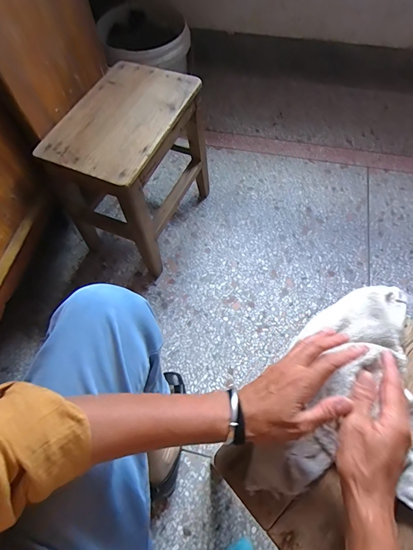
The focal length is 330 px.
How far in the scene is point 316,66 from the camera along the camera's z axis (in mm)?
1192

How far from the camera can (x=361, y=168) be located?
1.034 metres

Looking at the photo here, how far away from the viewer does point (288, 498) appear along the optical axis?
13.81 inches

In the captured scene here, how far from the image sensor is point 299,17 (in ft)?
3.563

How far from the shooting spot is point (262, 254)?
2.957ft

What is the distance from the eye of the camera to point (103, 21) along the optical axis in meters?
1.050

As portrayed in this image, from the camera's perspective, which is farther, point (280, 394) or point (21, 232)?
point (21, 232)

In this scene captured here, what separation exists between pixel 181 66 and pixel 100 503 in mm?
1101

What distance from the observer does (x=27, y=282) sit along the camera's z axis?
848 mm

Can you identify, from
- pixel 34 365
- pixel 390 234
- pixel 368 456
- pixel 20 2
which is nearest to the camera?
pixel 368 456

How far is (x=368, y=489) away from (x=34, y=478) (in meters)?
0.275

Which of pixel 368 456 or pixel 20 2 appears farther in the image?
pixel 20 2

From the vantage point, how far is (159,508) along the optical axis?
2.097 feet

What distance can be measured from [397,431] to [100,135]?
0.649 m

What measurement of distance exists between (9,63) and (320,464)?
2.471ft

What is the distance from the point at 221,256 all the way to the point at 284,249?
17.2 cm

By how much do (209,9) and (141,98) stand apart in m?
0.640

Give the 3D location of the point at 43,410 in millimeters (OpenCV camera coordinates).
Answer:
(-140, 117, 287)

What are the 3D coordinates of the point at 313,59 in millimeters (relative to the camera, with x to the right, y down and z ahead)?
(378, -763, 1176)

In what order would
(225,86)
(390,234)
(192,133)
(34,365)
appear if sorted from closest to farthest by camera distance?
(34,365) < (192,133) < (390,234) < (225,86)

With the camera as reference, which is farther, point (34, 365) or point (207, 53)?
point (207, 53)

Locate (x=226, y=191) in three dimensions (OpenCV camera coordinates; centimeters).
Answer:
(6.0, -25.5, 101.2)

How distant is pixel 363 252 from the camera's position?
0.895 meters
